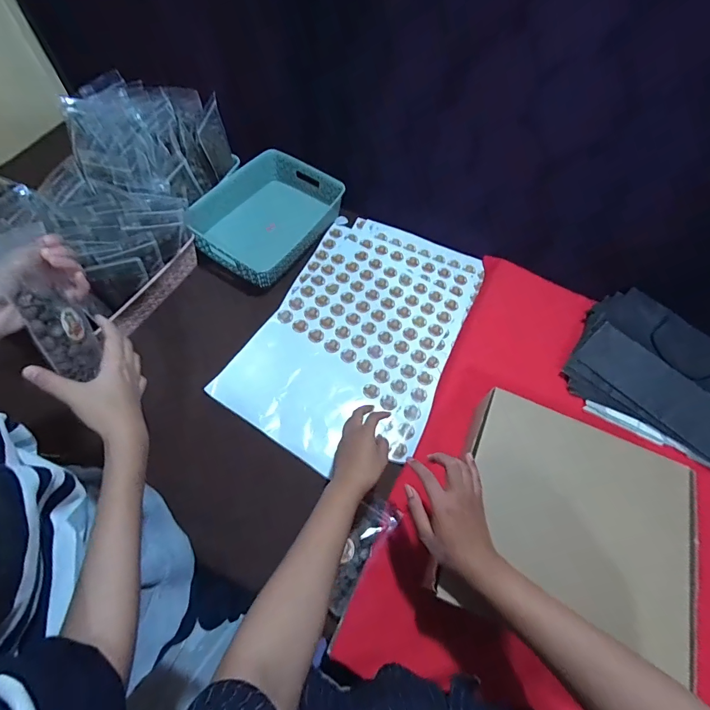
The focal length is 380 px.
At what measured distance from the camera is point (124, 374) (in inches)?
15.71

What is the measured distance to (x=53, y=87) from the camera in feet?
3.406

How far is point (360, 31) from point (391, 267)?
1.405 ft

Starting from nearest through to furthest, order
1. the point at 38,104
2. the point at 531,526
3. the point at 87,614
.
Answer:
the point at 87,614 < the point at 531,526 < the point at 38,104

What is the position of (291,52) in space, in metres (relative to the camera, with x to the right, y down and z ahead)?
(-0.118, -0.563, 0.706)

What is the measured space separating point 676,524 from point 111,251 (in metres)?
0.946

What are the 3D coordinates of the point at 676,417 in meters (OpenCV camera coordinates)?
(0.566, 0.111, 0.667)

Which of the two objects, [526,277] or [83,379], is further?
[526,277]

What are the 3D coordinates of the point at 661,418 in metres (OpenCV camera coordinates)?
(0.545, 0.113, 0.674)

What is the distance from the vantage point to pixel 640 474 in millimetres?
521

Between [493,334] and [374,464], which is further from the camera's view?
[493,334]

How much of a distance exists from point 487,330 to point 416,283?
0.628ft

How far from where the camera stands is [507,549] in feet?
1.647

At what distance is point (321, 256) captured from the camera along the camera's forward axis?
873mm

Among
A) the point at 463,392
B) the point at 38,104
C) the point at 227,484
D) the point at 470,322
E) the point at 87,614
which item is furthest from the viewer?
the point at 38,104

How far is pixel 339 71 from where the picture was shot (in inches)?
27.95

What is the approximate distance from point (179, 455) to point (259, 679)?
38.2 cm

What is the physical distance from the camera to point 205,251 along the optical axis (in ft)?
2.729

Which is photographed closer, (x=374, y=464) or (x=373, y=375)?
(x=374, y=464)

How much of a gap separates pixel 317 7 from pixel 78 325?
667 millimetres

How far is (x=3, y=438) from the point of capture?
374mm

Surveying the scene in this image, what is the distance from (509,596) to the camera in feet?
1.320

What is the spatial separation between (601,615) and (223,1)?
109.7 cm
